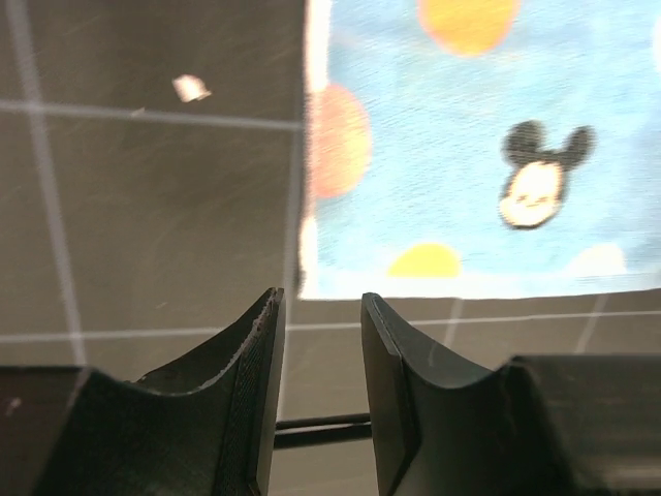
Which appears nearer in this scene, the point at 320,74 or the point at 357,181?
the point at 320,74

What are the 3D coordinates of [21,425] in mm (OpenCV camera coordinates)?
(-24, 13, 31)

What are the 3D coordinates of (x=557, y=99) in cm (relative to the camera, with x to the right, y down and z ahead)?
(11.1, -7.4, 19.8)

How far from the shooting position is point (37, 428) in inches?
1.21

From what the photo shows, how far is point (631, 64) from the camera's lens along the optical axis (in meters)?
0.198

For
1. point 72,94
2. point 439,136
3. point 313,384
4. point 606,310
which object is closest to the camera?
point 72,94

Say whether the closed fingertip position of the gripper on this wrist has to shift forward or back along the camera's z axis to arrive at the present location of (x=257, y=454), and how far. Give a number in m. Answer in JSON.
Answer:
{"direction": "back", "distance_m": 0.059}

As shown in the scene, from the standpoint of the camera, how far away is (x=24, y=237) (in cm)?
17.6

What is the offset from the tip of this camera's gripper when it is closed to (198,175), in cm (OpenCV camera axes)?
(-5.6, -5.2, 3.1)

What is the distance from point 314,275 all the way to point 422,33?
12.4 cm

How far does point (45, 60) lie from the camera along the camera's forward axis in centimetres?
15.1

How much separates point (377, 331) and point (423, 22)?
140 mm

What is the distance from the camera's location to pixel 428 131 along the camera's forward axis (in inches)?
7.59

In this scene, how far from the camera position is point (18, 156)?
0.532ft

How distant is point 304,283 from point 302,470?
0.488ft

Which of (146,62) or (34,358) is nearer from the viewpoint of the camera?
(146,62)

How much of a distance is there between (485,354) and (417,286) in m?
0.081

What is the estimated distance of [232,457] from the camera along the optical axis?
2.69 inches

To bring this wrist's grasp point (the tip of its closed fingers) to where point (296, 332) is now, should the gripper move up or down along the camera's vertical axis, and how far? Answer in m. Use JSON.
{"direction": "down", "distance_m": 0.028}

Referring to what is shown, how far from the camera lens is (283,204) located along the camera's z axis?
0.195 m

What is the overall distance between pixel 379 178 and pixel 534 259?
0.376 ft

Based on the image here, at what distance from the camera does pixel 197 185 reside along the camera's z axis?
182 millimetres

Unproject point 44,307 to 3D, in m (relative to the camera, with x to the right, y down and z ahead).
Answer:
(-0.137, 0.027, 0.191)

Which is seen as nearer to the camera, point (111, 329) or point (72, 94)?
point (72, 94)

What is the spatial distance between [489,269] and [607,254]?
0.271 feet

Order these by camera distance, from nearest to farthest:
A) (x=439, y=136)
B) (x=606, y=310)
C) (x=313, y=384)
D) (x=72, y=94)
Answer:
(x=72, y=94) → (x=439, y=136) → (x=313, y=384) → (x=606, y=310)

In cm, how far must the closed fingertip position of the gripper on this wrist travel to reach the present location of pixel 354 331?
9.4
